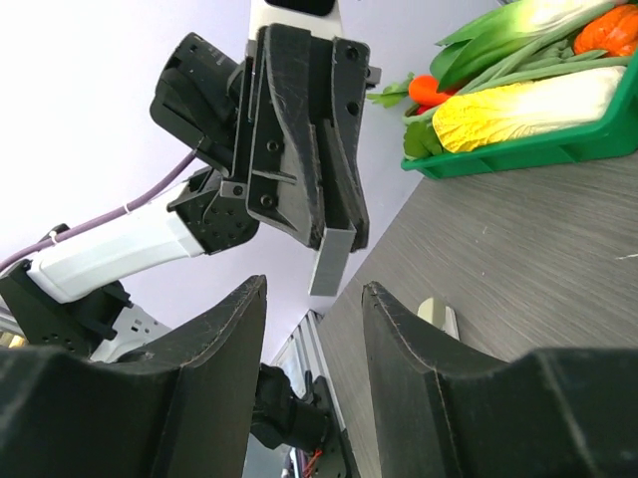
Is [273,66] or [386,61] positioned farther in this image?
[386,61]

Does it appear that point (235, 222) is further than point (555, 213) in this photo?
No

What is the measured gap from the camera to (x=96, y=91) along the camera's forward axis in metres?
0.617

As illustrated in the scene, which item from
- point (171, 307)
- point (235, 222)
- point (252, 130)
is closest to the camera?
point (252, 130)

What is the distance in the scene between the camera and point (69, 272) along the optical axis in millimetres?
372

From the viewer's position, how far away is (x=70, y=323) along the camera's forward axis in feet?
1.295

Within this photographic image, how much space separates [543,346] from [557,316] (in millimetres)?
31

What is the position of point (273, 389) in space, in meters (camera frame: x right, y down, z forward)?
(-0.063, 0.204, 0.526)

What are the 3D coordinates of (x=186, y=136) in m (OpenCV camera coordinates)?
(-0.101, -0.077, 0.295)

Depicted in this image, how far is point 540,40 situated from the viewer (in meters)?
0.437

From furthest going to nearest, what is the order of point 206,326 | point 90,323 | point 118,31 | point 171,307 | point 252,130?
point 171,307, point 118,31, point 90,323, point 252,130, point 206,326

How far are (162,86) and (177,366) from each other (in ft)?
0.857

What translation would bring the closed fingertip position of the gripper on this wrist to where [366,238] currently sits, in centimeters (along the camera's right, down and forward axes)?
(2.2, -1.8, 1.7)

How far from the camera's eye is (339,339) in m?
0.687

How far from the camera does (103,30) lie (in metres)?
0.592

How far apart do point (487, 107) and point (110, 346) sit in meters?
0.513

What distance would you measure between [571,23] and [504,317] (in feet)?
1.062

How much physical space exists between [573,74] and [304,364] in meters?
0.613

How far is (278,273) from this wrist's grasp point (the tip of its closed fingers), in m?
0.682

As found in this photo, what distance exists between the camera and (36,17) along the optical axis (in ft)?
1.866

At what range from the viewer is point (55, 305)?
15.24 inches

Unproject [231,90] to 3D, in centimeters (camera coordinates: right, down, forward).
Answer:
(-6.2, -10.3, 27.1)

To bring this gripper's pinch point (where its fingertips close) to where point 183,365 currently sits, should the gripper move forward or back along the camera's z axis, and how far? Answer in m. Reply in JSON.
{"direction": "back", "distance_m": 0.086}

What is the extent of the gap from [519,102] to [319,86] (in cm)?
33.1

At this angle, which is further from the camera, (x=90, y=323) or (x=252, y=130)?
(x=90, y=323)

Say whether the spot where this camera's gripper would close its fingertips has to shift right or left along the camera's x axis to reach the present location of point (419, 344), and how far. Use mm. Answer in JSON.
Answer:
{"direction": "right", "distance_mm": 24}

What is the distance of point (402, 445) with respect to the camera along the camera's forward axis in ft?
0.253
